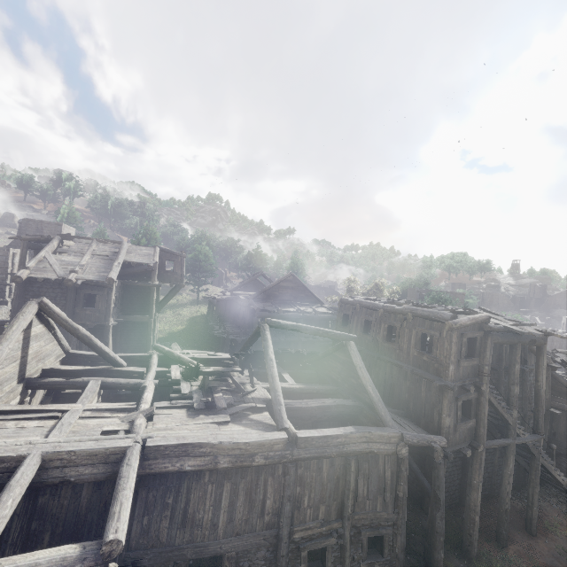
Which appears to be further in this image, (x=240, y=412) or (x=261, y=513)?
(x=240, y=412)

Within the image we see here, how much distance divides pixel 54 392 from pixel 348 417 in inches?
591

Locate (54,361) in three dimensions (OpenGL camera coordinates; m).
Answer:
(-10.86, -3.68, -13.45)

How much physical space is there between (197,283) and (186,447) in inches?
1442

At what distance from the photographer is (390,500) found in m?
10.8

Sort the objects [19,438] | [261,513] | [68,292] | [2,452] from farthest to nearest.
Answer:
[68,292], [261,513], [19,438], [2,452]

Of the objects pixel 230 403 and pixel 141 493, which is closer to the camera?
pixel 141 493

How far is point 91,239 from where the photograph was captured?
74.6 ft

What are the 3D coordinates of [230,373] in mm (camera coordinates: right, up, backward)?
(-2703, -4612, -14539)

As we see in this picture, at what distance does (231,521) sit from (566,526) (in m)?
19.4

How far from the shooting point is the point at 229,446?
877cm

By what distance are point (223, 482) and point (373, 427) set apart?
227 inches

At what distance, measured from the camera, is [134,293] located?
24.1 m

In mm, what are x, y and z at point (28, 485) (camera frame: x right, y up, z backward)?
(-6279, -4990, -6988)

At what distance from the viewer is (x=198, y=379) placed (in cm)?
1306

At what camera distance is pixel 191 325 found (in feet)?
110

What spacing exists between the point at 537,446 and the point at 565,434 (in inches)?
337

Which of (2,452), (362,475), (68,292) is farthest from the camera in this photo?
(68,292)

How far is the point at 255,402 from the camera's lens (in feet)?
37.6

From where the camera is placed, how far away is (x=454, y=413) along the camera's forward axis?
12.6 metres

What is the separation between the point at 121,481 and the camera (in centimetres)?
678

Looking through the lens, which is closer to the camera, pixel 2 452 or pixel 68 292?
pixel 2 452

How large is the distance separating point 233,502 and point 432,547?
917cm
